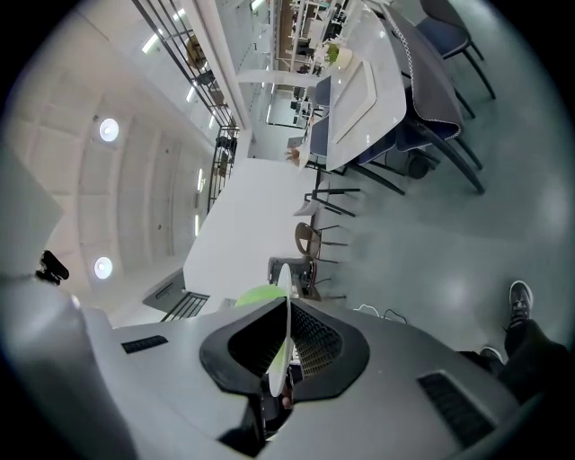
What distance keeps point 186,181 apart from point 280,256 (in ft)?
20.767

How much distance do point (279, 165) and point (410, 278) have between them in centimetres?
336.3

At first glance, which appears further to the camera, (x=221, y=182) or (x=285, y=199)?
(x=221, y=182)

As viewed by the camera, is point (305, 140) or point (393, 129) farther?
point (305, 140)

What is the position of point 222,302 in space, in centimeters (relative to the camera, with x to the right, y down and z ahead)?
(-195.6, 201.5, 350.2)

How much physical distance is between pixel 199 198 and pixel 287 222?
626.9 centimetres

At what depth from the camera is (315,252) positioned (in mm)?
2105

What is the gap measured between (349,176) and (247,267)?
307.4cm

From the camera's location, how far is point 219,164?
15.192 feet

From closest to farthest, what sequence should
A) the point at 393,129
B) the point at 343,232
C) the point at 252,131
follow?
the point at 393,129 → the point at 343,232 → the point at 252,131

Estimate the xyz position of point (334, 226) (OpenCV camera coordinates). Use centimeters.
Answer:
(78.3, -11.4, 227.9)

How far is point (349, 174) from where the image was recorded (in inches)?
75.05

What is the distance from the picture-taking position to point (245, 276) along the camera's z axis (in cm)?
345.4

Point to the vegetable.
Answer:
[260,296]

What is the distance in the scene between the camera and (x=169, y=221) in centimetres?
497.8

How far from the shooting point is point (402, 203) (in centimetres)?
94.2

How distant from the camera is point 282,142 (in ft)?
17.448

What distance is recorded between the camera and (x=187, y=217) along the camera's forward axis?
6.105 m
